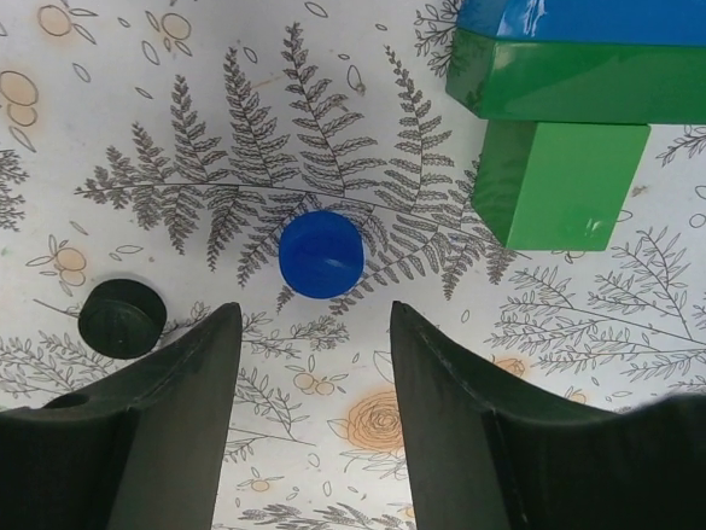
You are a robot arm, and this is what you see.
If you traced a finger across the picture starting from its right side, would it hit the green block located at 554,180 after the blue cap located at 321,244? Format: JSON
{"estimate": "no"}
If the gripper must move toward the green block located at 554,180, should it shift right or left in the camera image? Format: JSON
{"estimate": "right"}
